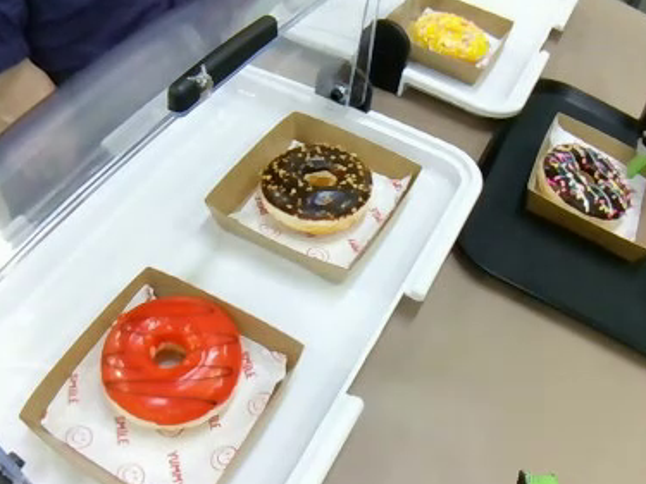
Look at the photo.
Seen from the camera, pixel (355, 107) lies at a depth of 23 inches.
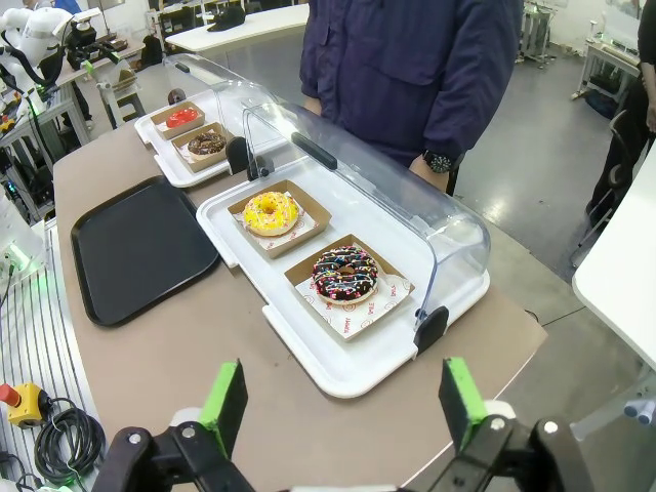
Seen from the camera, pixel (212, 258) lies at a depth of 24 inches.
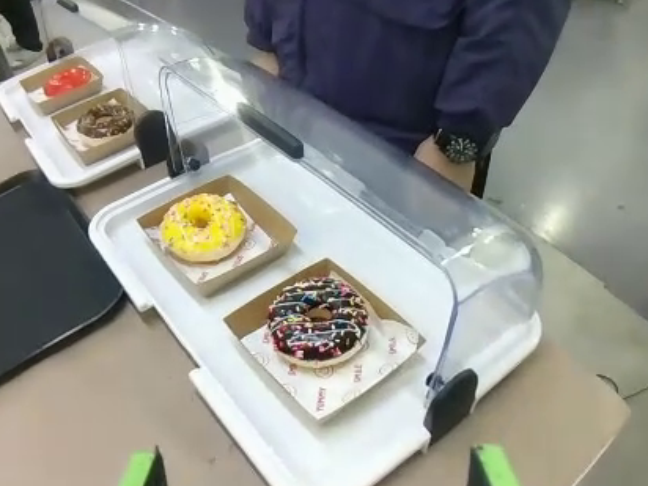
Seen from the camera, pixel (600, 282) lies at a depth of 72 inches.
